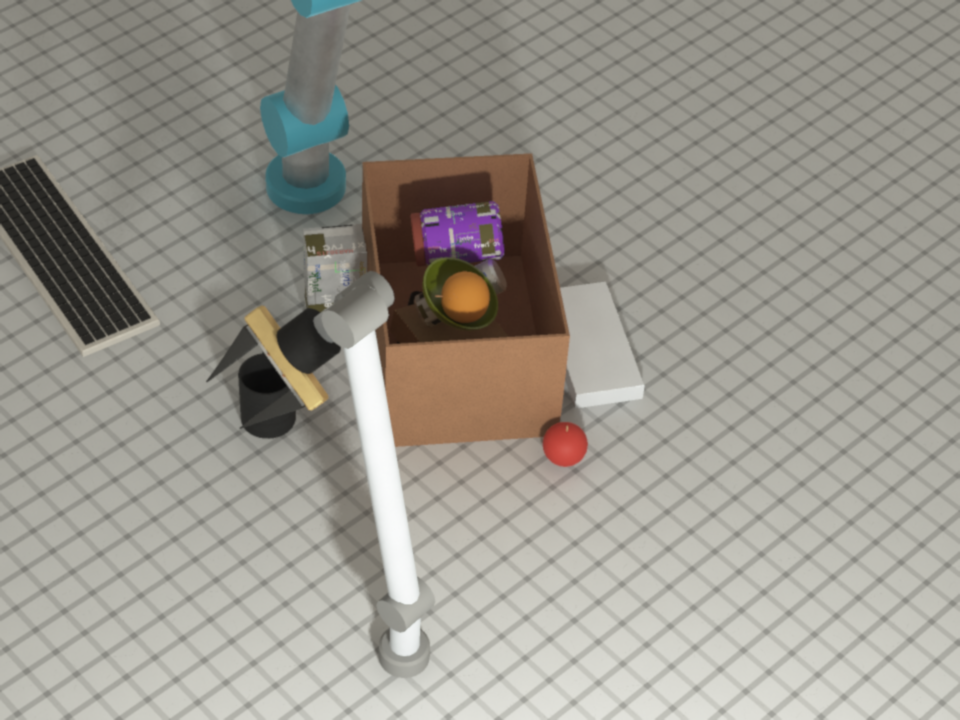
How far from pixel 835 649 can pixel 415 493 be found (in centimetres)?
63.5

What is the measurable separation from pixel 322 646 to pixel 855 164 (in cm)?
131.5

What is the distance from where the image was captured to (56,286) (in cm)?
326.5

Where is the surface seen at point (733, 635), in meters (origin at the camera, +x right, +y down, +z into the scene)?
(0.350, 0.380, 2.904)

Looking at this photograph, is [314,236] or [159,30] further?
[159,30]

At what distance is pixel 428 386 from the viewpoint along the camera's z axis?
3.009 m

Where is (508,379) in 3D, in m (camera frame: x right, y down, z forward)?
(0.041, 0.028, 3.019)

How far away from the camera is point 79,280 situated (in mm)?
3273

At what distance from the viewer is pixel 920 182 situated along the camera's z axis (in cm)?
353.8

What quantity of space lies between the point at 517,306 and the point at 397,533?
735 millimetres

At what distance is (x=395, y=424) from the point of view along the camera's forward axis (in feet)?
10.048

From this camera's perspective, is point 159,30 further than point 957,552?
Yes

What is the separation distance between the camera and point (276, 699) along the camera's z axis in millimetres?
2801

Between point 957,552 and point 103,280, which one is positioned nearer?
point 957,552

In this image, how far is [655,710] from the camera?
281.7 cm

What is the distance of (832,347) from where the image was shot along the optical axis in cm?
327.5

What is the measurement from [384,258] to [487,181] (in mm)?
221
